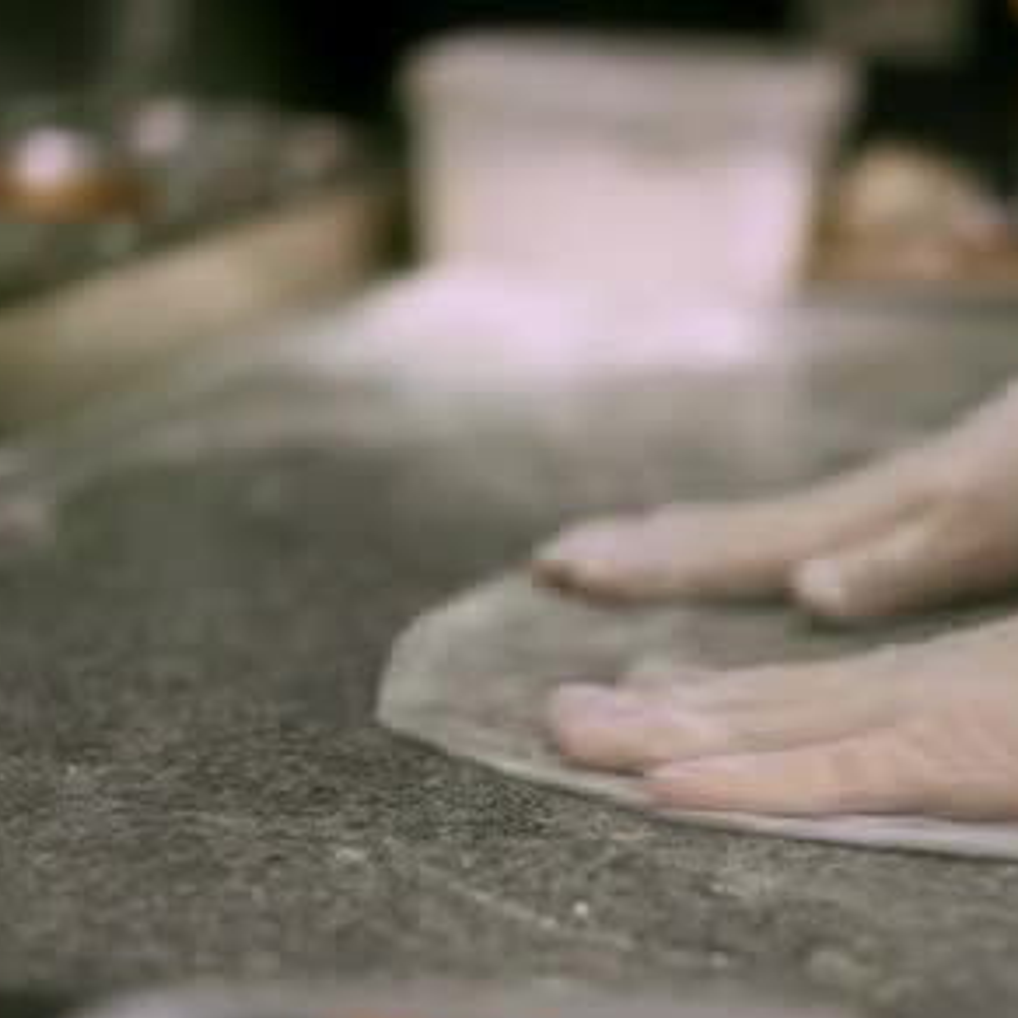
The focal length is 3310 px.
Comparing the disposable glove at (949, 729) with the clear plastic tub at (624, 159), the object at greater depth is the clear plastic tub.
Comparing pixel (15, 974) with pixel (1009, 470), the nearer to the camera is pixel (15, 974).
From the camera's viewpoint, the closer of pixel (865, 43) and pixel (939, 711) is pixel (939, 711).
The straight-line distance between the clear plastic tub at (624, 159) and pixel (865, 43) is 27.1cm.
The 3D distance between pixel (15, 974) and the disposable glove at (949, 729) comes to 24.8cm.
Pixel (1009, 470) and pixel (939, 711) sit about 15.8cm from each other.
